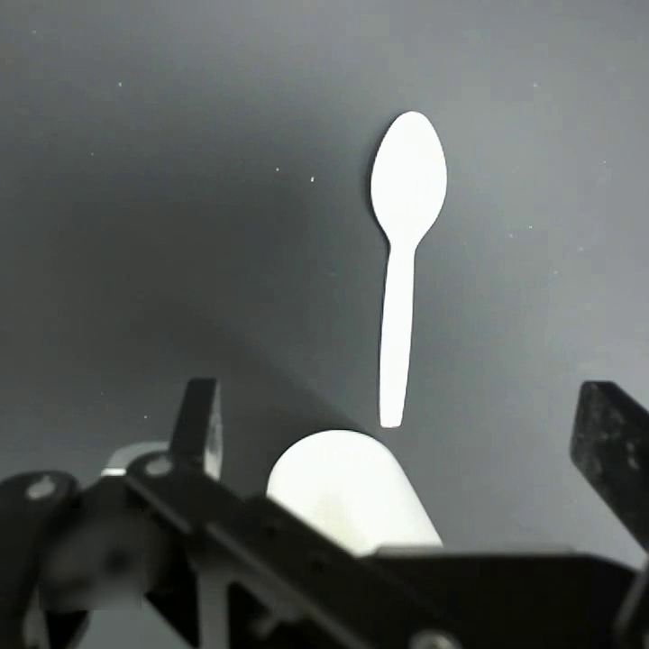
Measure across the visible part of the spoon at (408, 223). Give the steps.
Actual size ≈ 12.2 cm
Edge pixels: (408, 112), (408, 381)
Size in pixels = 381 - 112 = 269 px
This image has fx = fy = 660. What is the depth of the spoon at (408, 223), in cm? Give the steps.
Distance from the camera = focal length × actual size / size in pixels = 660 × 12.2 / 269 = 29.9 cm
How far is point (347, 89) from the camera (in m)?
0.267
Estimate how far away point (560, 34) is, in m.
0.264
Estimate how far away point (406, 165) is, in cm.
27.8
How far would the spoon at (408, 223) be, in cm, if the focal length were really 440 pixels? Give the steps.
Distance from the camera = focal length × actual size / size in pixels = 440 × 12.2 / 269 = 20.0 cm
